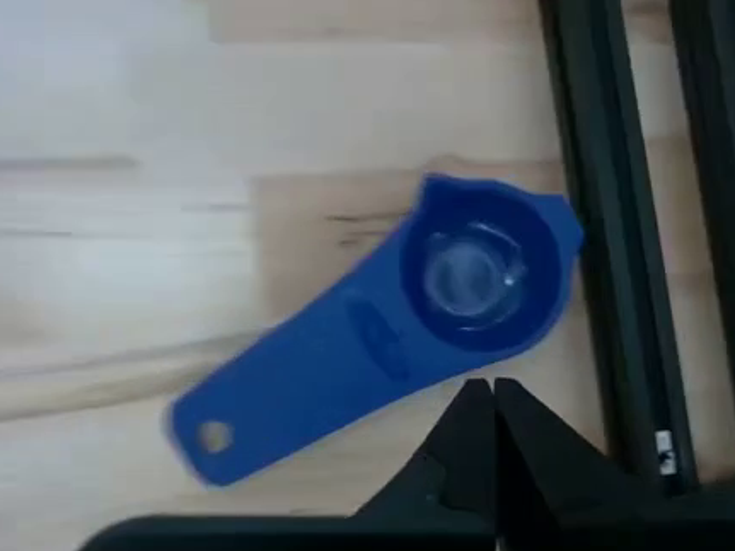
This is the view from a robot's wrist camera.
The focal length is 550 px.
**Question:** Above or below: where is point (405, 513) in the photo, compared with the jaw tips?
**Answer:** Below.

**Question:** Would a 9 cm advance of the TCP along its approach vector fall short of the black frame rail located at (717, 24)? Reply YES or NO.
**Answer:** YES.

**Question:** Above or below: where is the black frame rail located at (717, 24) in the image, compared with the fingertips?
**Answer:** Above.

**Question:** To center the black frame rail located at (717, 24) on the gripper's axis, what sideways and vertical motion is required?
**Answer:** 8.9 cm right; 8.1 cm up.

